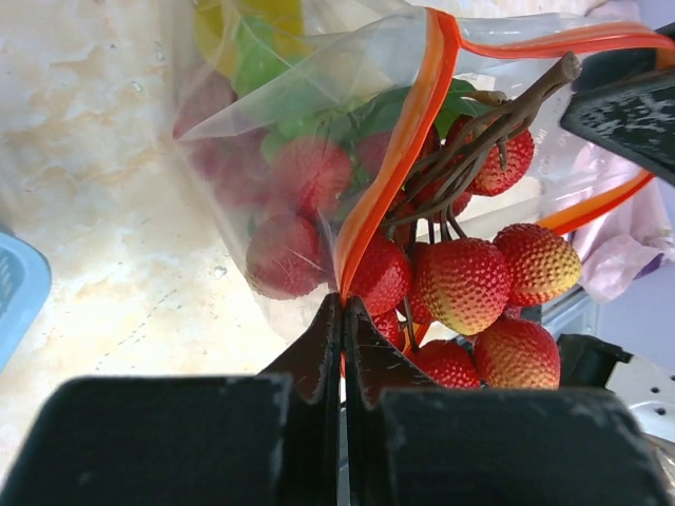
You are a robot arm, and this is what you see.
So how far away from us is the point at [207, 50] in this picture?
9.7 inches

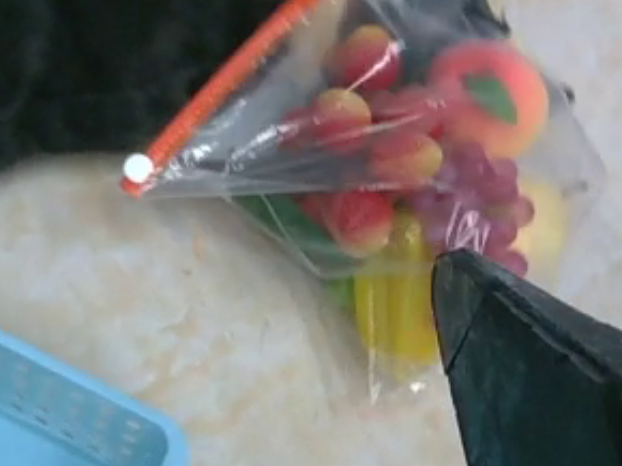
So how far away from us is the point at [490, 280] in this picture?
5.2 inches

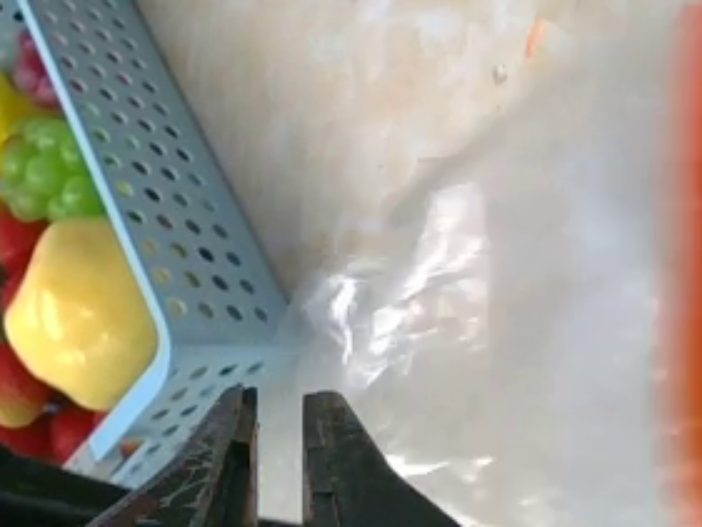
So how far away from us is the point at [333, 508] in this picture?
4.0 inches

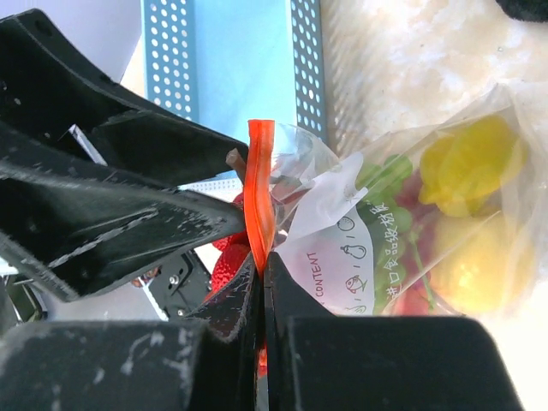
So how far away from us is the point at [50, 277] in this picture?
5.2 inches

